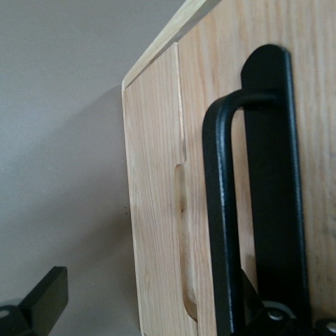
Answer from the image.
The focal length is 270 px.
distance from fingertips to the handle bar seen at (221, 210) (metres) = 0.08
